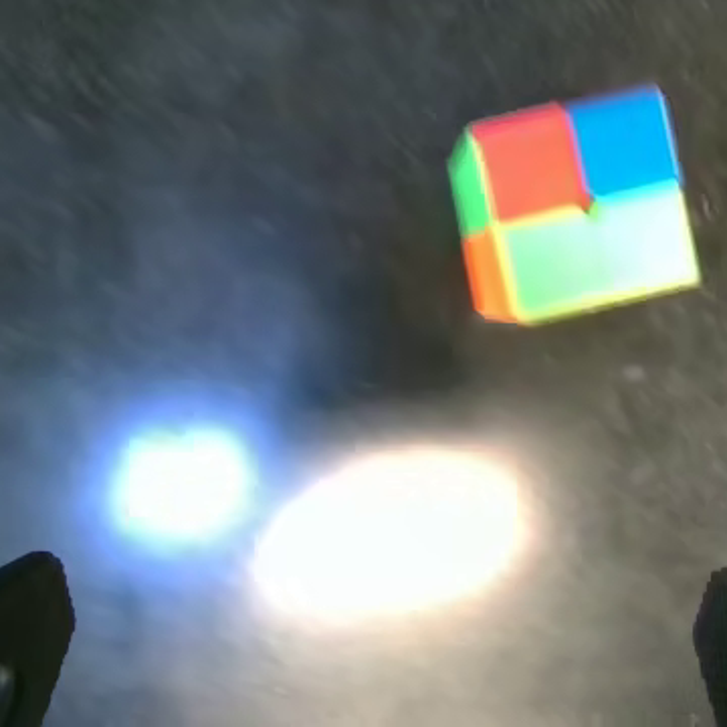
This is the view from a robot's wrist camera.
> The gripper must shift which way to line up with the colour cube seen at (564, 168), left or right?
Right.
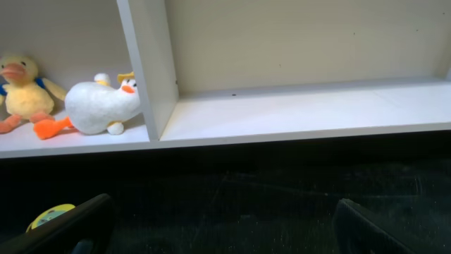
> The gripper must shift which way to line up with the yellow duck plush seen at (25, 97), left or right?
Left.
